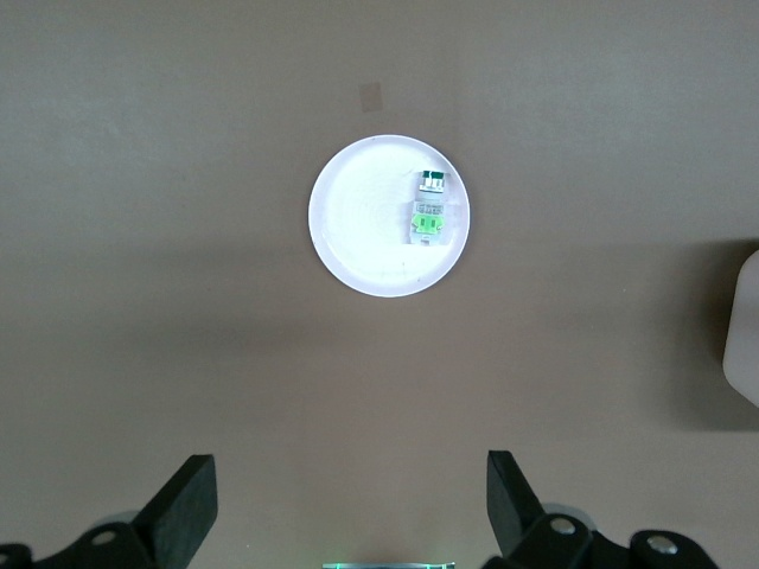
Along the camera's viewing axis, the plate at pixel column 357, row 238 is 54.7cm out.
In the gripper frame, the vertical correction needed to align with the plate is 8.9cm up.
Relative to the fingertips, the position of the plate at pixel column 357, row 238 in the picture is higher.
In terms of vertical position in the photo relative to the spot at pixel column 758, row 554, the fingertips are further up.
